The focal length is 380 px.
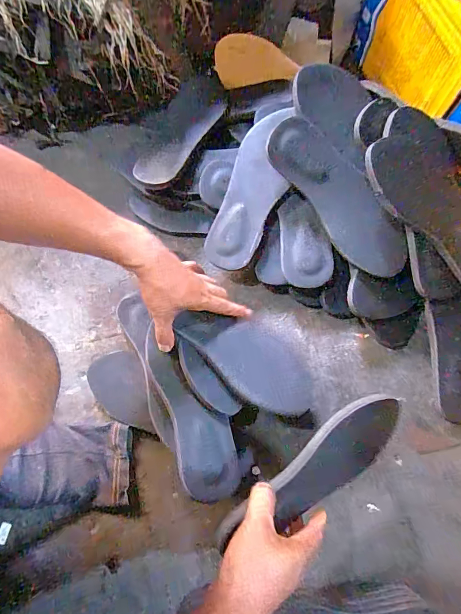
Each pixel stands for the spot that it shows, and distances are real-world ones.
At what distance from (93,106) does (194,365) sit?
1.462 ft

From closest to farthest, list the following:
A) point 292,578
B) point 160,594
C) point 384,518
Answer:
1. point 292,578
2. point 160,594
3. point 384,518

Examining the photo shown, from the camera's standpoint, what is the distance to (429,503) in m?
0.521

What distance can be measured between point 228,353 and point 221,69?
0.472 metres

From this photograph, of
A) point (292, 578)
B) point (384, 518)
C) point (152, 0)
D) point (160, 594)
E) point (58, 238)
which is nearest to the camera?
point (292, 578)

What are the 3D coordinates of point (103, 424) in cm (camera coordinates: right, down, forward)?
(-17.3, 16.0, 51.1)

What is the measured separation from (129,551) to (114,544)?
20mm

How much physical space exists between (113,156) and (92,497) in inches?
21.39

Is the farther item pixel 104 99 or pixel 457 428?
pixel 104 99

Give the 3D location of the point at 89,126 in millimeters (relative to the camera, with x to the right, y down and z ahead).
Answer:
(-234, -299, 637)

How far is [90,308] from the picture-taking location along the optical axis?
22.47 inches

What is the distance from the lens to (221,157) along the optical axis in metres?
0.577

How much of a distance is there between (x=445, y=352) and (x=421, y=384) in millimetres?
60

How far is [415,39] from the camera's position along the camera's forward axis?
0.572m

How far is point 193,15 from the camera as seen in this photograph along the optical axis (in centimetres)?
61.4

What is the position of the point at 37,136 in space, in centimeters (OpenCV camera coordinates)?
(-31.9, -28.0, 63.1)

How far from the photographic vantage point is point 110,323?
0.562m

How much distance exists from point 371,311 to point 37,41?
0.604 metres

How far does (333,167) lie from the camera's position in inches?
20.69

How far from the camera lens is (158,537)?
47.8cm

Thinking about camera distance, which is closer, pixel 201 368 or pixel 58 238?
pixel 58 238

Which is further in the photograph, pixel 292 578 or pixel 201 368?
pixel 201 368

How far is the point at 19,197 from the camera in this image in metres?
0.364
